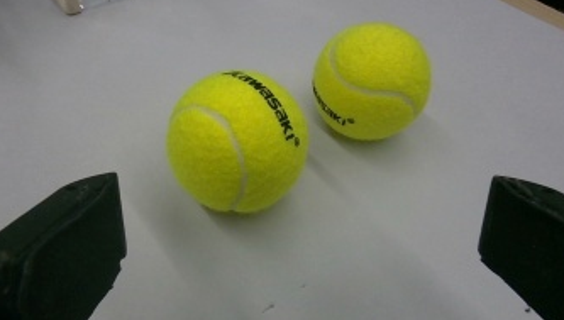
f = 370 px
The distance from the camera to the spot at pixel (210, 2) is 0.313 m.
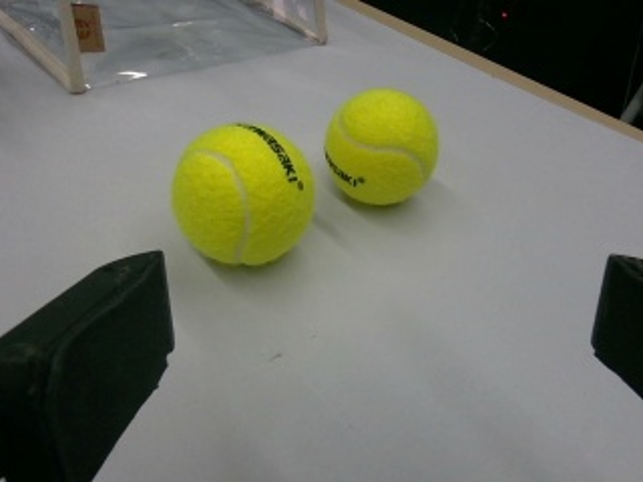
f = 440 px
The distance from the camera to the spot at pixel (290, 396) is 0.177 m.
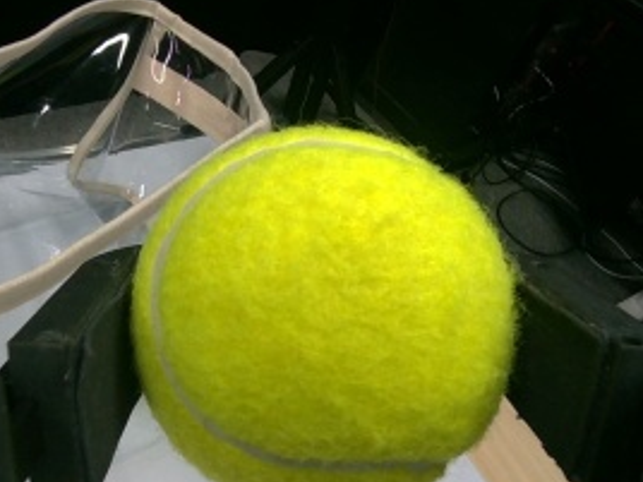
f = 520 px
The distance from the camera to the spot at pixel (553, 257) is 1.570 m.
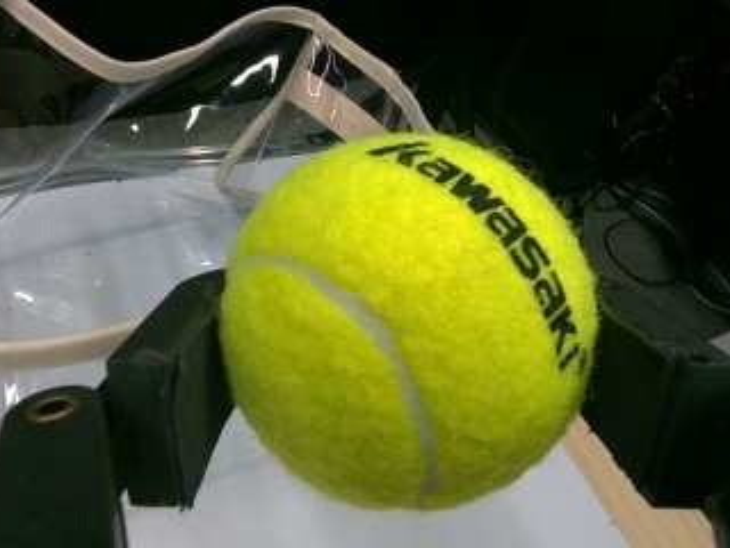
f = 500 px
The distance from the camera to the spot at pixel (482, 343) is 0.066 m.
